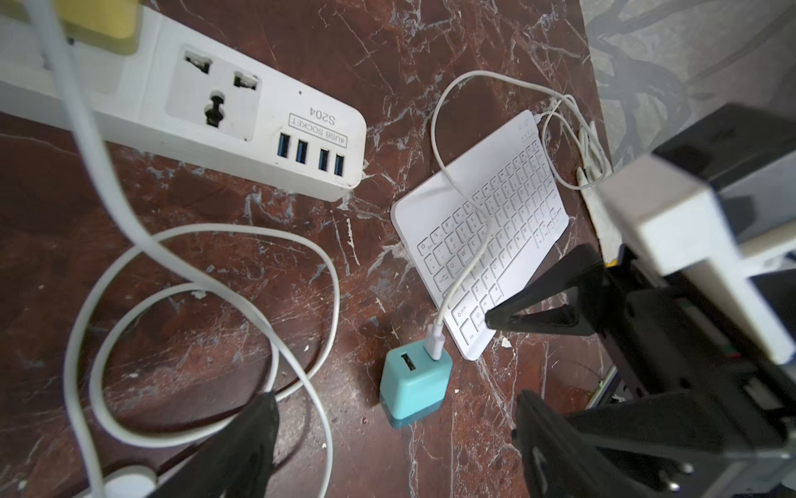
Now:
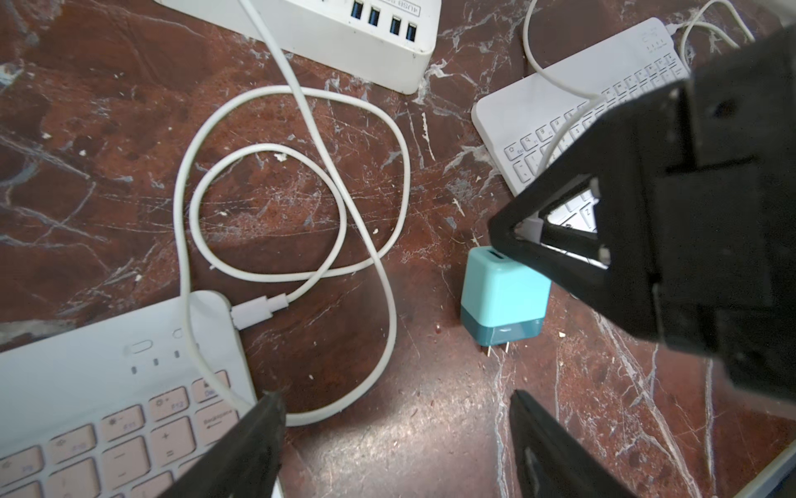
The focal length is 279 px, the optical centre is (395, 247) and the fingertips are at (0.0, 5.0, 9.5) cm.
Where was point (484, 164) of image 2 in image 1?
[401, 260]
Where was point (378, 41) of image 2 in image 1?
[306, 178]
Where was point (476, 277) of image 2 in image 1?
[391, 385]
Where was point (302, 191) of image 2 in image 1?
[227, 326]
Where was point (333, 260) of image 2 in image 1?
[271, 387]
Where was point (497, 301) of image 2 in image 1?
[406, 402]
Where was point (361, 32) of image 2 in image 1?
[288, 172]
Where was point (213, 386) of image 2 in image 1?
out of view
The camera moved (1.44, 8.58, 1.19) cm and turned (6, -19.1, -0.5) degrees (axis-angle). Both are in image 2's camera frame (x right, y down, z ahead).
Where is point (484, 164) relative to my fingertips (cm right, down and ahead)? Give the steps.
Match in image 1: (401, 260)
Lens distortion: small
With the camera's turn undone = (401, 260) rotated by (-6, 19.1, 0.5) degrees = (499, 292)
Shift in y = 292 − 164 = 128 px
Pixels from centre = 292 − 247 = 45 px
Depth = (focal length × move down − pixels from centre × move ahead) ÷ shift = (279 × 8.58 − 45 × 1.19) ÷ 128 = (2393.82 − 53.55) ÷ 128 = 2340.27 ÷ 128 = 18.3 cm
Right of the camera ≈ 5.8 cm
Down from the camera ≈ -5.1 cm
Offset = (right, down, depth) − fingertips = (5.8, -5.1, 18.3) − (0.0, 5.0, 9.5) = (5.8, -10.1, 8.8) cm
Between the fingers? no
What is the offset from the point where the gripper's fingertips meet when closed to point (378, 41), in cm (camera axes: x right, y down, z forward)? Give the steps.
Match in image 1: (306, 178)
Lens distortion: small
With the camera's turn undone = (306, 178) rotated by (-6, 19.1, 0.5) degrees = (403, 211)
Shift in y = 211 − 41 = 170 px
Pixels from centre = 211 − 247 = -36 px
Depth = (focal length × move down − pixels from centre × move ahead) ÷ shift = (279 × 8.58 − (-36) × 1.19) ÷ 170 = (2393.82 − (-42.84)) ÷ 170 = 2436.66 ÷ 170 = 14.3 cm
Right of the camera ≈ -0.9 cm
Down from the camera ≈ -9.9 cm
Offset = (right, down, depth) − fingertips = (-0.9, -9.9, 14.3) − (0.0, 5.0, 9.5) = (-0.9, -14.9, 4.8) cm
Between the fingers? no
